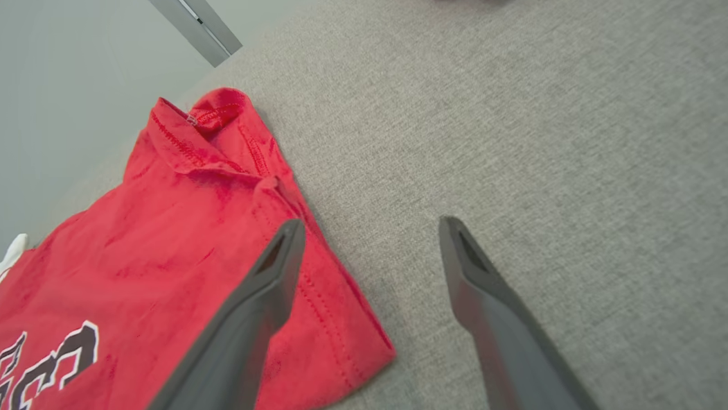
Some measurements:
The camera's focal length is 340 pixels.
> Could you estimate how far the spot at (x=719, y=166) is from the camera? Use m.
Depth: 0.099 metres.
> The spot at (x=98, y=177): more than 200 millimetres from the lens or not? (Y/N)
Y
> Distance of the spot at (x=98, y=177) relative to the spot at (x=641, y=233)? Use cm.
About 42.1 centimetres.
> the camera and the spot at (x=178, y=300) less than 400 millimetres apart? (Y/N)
Y
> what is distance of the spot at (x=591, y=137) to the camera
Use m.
About 0.121 metres.
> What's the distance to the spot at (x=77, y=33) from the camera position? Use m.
The camera is 0.508 metres from the spot at (x=77, y=33).
